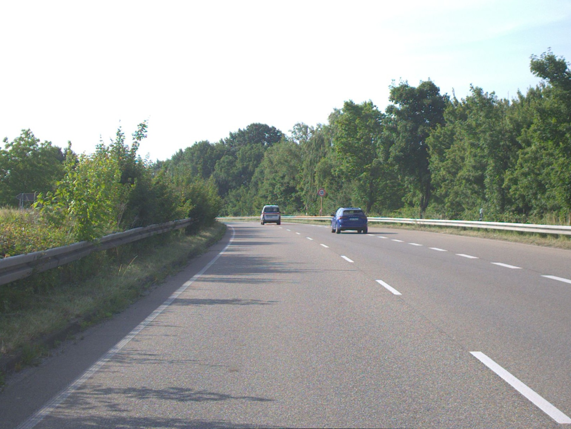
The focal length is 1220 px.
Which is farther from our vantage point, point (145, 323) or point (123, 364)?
point (145, 323)

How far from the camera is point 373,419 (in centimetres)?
887

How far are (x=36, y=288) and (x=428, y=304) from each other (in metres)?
6.39

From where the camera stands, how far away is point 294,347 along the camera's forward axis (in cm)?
1316

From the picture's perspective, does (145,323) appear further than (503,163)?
No

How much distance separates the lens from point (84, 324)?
14399mm

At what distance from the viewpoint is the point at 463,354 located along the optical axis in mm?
12523

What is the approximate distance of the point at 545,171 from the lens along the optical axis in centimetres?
5644

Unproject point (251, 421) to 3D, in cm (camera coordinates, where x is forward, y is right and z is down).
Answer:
(878, -24, 147)

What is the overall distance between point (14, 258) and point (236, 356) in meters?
3.83

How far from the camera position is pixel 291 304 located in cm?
1910

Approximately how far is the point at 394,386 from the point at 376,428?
2.06 m

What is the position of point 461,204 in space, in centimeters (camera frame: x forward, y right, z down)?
(7661, 1107, -64)

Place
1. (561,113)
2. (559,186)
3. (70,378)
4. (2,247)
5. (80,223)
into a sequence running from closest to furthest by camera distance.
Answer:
1. (70,378)
2. (2,247)
3. (80,223)
4. (561,113)
5. (559,186)

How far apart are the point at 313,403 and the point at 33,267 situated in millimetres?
6198

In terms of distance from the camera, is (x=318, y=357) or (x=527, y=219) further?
(x=527, y=219)

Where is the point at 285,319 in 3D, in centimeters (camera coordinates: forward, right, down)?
(1646, 0, 139)

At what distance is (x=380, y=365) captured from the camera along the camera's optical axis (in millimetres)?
11800

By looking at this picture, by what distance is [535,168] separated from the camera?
198ft

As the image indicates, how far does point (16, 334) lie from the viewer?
12605 millimetres

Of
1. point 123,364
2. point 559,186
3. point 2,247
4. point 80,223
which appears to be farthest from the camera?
point 559,186

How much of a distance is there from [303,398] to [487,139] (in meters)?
55.8

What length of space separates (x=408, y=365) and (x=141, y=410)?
334cm
